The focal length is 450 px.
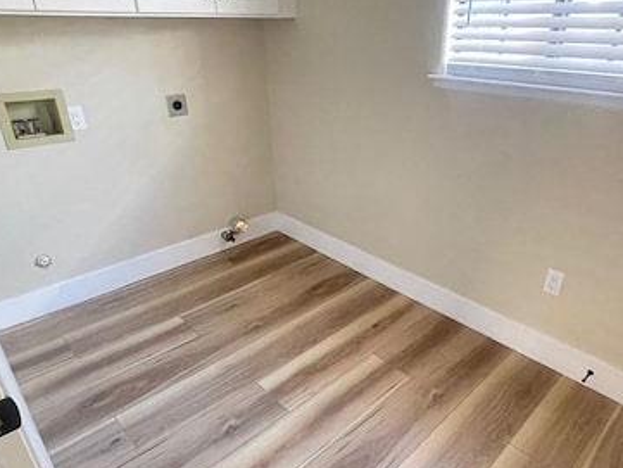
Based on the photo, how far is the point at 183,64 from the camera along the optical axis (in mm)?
2458

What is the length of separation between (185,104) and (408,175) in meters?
1.27

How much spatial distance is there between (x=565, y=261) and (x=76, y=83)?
227 cm

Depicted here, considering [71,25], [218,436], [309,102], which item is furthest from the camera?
[309,102]

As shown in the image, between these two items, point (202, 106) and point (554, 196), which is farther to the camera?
point (202, 106)

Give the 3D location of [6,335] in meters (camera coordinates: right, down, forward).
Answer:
(-1.41, 0.48, 2.22)

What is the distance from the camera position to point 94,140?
2.31 meters

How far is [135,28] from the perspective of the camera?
7.40 ft

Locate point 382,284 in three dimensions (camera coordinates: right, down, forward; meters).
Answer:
(0.41, 0.29, 2.52)

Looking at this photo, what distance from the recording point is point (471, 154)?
6.21ft

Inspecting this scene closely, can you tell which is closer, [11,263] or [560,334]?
[560,334]

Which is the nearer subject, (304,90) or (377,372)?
(377,372)

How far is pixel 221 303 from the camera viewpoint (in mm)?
2408

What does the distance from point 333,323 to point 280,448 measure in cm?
74

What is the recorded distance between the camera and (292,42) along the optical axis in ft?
8.31

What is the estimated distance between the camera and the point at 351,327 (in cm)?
219

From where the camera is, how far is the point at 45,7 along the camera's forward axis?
1.80 meters

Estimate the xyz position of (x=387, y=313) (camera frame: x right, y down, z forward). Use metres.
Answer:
(0.40, 0.41, 2.28)

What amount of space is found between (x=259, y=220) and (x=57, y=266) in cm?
119

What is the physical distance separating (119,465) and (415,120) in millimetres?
1800

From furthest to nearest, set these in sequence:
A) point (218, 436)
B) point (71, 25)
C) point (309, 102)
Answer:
1. point (309, 102)
2. point (71, 25)
3. point (218, 436)

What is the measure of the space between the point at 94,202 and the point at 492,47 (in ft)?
6.60

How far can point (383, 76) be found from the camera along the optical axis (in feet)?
7.02
